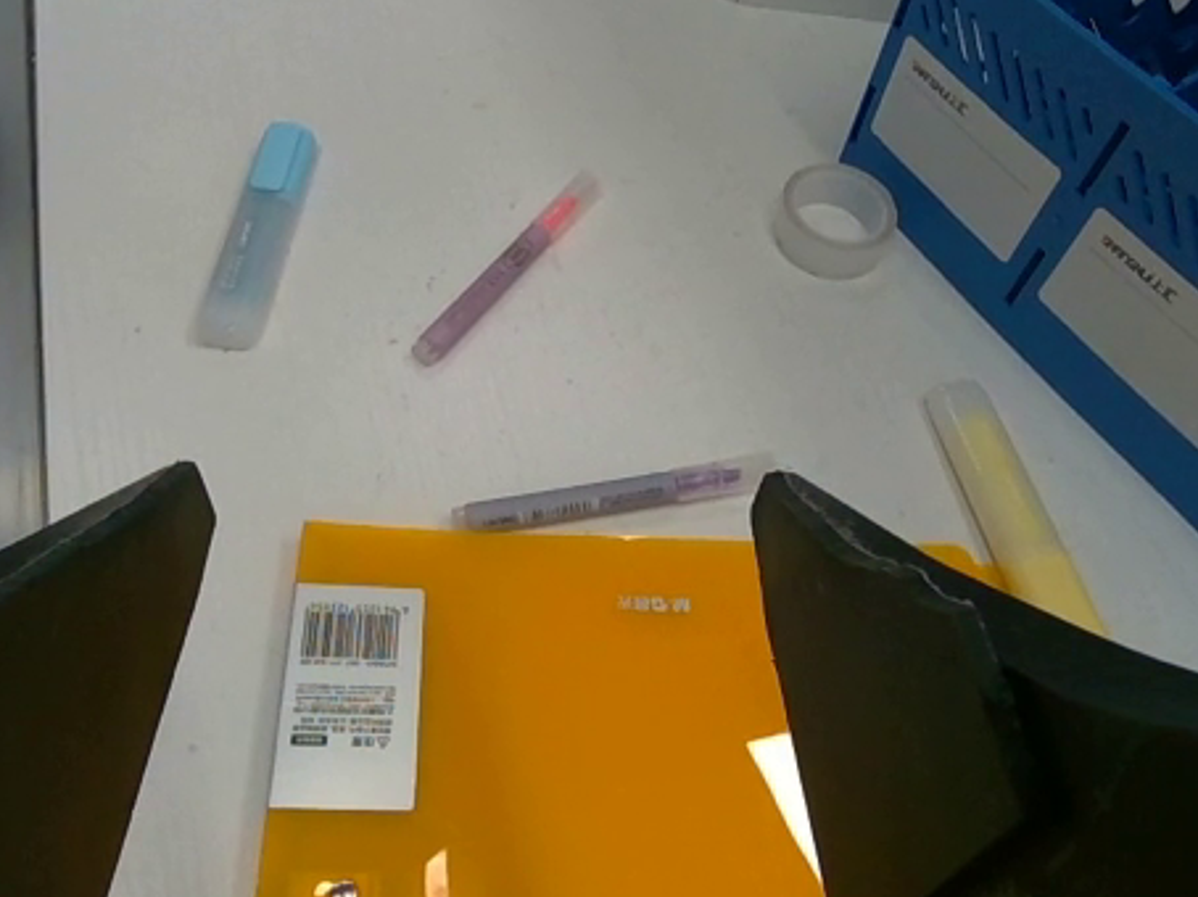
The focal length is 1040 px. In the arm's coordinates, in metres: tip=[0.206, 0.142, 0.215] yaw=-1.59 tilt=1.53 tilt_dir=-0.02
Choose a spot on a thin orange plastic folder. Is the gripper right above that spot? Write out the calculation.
Thin orange plastic folder: pixel (595, 848)
Going straight down, the gripper lands at: (457, 826)
Gap right in the picture ≈ 0.041 m
Gap up in the picture ≈ -0.004 m
Picture right, in the arm's axes = (cos(yaw), sin(yaw)) = (cos(-1.59), sin(-1.59)) = (-0.019, -1.000)
Picture up, in the arm's axes = (-sin(yaw), cos(yaw)) = (1.000, -0.019)
Move = gap right × picture right + gap up × picture up = 0.041 × (-0.019, -1.000) + (-0.004) × (1.000, -0.019) = (-0.005, -0.041) m
Target = tip + move = (0.206, 0.142) + (-0.005, -0.041) = (0.201, 0.101) m
Length of the move = √((-0.005)² + (-0.041)²) = 0.041 m
Lined up (within 0.02 m)? 0.041 ≥ 0.02, so no
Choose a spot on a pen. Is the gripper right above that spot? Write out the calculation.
Pen: pixel (449, 328)
Going straight down, the gripper lands at: (457, 826)
Gap right in the picture ≈ -0.012 m
Gap up in the picture ≈ 0.187 m
Picture right, in the arm's axes = (cos(yaw), sin(yaw)) = (cos(-1.59), sin(-1.59)) = (-0.019, -1.000)
Picture up, in the arm's axes = (-sin(yaw), cos(yaw)) = (1.000, -0.019)
Move = gap right × picture right + gap up × picture up = -0.012 × (-0.019, -1.000) + 0.187 × (1.000, -0.019) = (0.187, 0.008) m
Target = tip + move = (0.206, 0.142) + (0.187, 0.008) = (0.393, 0.150) m
Length of the move = √(0.187² + 0.008²) = 0.187 m
Lined up (within 0.02 m)? 0.187 ≥ 0.02, so no
